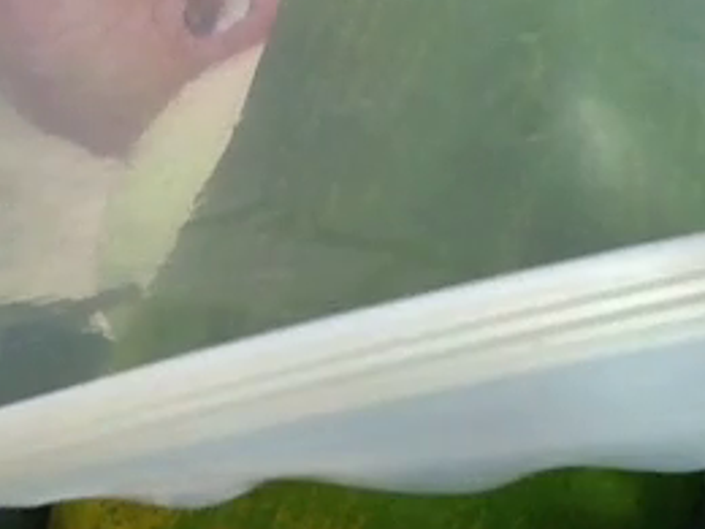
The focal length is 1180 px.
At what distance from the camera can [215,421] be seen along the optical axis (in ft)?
0.27

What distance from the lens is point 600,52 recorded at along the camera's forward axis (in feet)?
0.33

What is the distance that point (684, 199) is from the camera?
9.9cm

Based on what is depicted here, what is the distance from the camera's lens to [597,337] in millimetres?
77

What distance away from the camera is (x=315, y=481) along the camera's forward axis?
0.10 m

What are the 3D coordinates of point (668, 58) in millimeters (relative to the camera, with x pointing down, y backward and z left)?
(-18, -103, -28)

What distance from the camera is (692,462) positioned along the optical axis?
0.10 meters

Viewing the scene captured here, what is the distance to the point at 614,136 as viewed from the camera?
0.324 feet

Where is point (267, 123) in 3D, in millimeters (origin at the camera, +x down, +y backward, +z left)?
(-13, -107, 8)

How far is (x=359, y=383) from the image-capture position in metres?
0.08

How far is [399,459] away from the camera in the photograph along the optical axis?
0.09 meters

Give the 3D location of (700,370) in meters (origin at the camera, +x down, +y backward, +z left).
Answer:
(0.007, -0.080, -0.024)

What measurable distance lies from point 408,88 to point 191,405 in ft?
0.12
